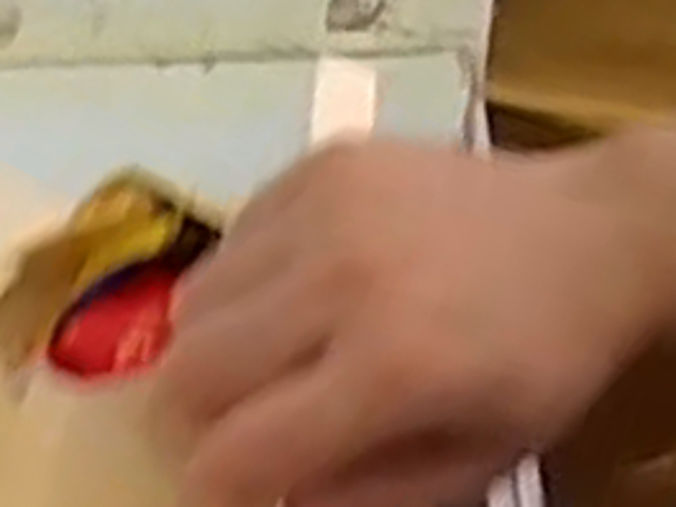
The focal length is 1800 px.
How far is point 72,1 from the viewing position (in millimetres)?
663

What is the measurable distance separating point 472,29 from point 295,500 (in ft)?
0.825

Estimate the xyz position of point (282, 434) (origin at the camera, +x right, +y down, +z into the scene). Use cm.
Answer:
(-1.3, 4.2, 42.0)

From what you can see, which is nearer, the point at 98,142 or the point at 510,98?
the point at 98,142

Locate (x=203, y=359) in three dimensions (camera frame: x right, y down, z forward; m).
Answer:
(-0.033, 0.026, 0.445)

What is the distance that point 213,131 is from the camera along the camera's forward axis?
624 mm

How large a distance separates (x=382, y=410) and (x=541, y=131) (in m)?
0.556

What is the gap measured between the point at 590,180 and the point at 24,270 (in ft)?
0.536

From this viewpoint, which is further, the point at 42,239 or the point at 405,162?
the point at 42,239

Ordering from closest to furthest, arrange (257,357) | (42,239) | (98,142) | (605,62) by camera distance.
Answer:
(257,357), (42,239), (98,142), (605,62)

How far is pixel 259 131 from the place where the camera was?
2.024ft

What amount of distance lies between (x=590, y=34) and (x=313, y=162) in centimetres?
49.3

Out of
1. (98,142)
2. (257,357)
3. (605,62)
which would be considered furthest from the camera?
(605,62)

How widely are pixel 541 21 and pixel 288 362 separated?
540 millimetres

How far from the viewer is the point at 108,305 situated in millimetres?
509

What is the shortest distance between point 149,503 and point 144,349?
0.051 meters

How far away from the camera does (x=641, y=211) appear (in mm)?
479

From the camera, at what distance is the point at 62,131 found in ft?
2.083

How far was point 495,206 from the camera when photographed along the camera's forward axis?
1.543 ft

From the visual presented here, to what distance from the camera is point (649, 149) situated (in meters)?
0.485

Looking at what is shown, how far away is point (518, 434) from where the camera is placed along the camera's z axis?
0.448 metres

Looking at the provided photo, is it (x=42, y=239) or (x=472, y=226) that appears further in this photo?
(x=42, y=239)

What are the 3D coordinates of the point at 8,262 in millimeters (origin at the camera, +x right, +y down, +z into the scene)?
(-94, 3, 522)
